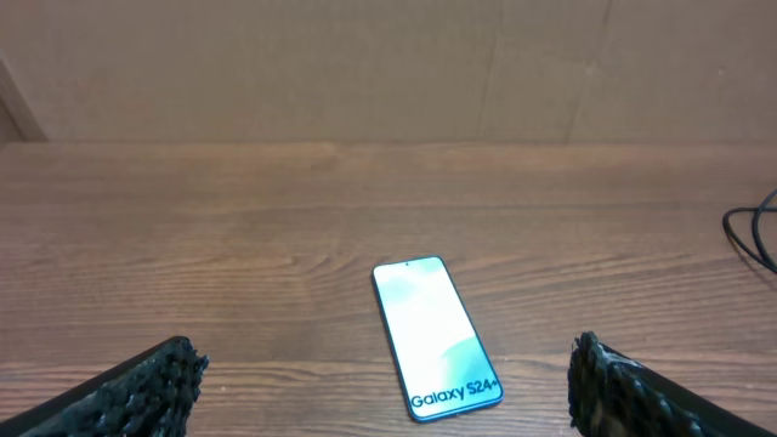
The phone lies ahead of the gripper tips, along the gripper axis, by 19.0 cm.
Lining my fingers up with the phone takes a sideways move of 3.9 cm to the right.
